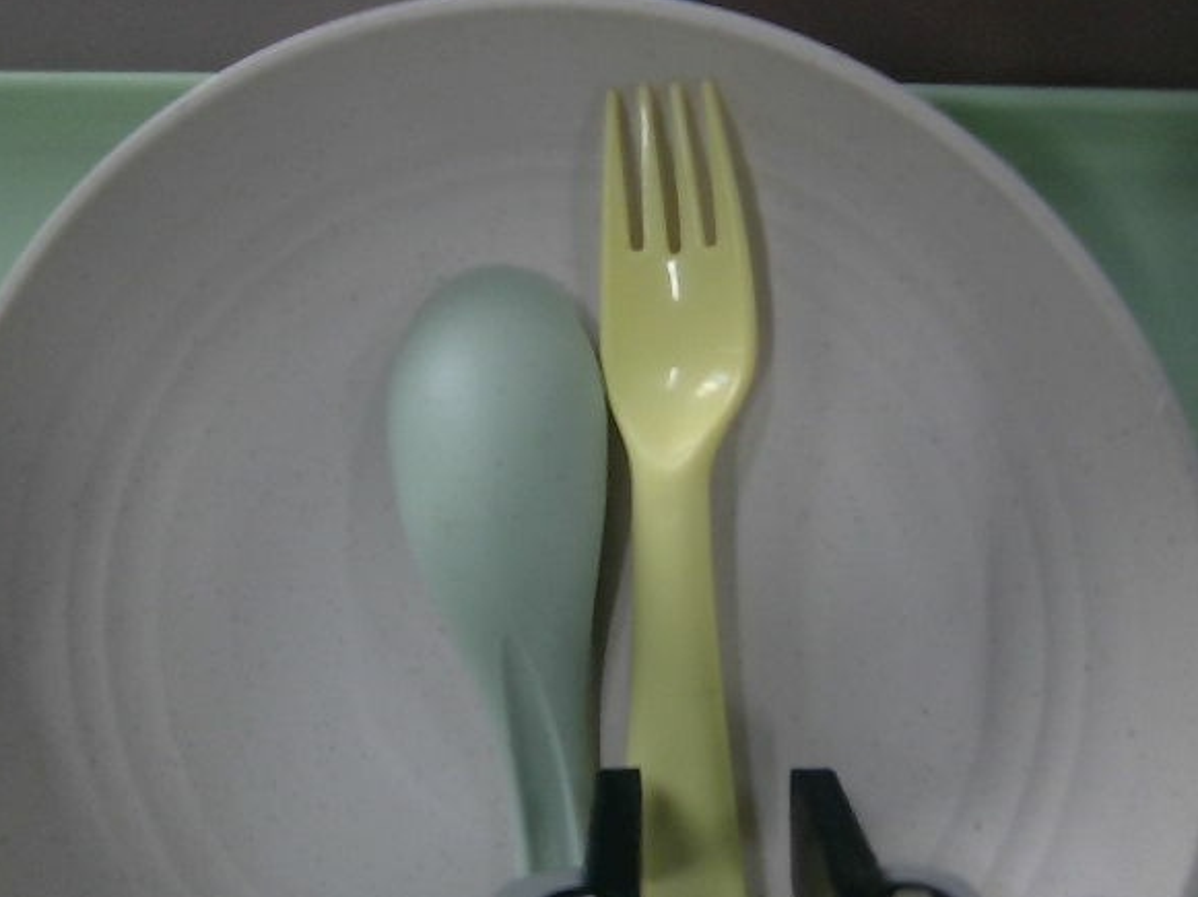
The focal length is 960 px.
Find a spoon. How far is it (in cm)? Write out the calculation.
Pixel: (495, 405)
Edges: (419, 569), (596, 569)
Apparent size = 596 - 419 = 177 px
Actual size: about 2.8 cm
Distance = focal length * actual size / apparent size = 960 * 2.8 / 177 = 15.2 cm
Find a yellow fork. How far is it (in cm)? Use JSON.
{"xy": [677, 312], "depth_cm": 15.4}
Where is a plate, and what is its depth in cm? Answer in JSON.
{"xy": [238, 755], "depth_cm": 17.0}
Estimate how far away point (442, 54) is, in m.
0.14
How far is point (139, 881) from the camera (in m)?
0.17
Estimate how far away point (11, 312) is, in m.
0.14
